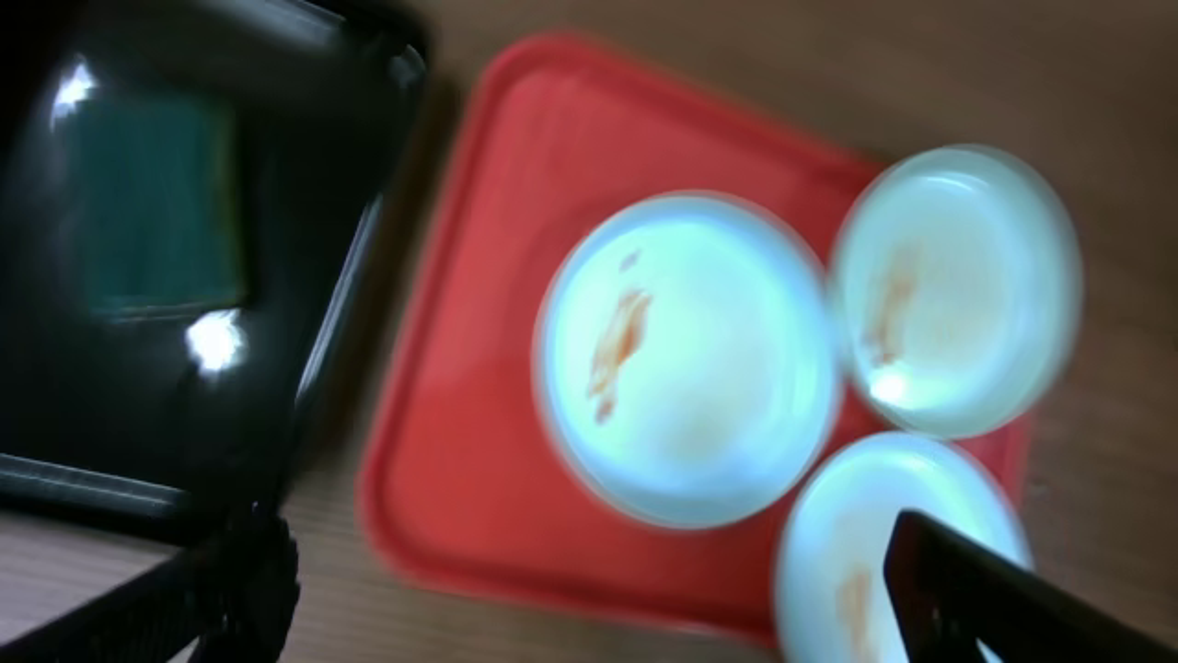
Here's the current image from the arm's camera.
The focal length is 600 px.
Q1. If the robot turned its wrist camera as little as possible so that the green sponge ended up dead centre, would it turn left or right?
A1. left

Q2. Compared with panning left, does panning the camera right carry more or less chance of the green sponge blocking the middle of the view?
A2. less

